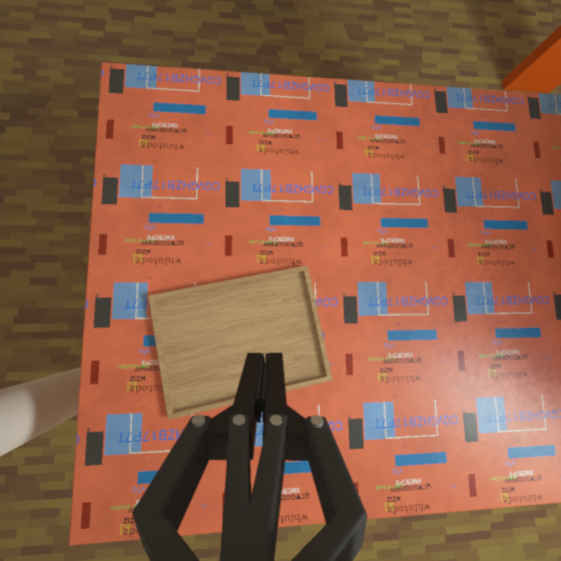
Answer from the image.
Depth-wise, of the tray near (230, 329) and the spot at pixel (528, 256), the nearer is the tray near (230, 329).
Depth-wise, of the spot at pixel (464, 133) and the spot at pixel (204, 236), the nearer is the spot at pixel (204, 236).
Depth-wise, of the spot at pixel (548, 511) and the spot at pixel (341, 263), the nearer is the spot at pixel (341, 263).
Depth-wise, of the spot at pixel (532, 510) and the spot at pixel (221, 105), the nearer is the spot at pixel (221, 105).
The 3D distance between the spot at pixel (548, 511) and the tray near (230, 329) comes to 140.9 centimeters.
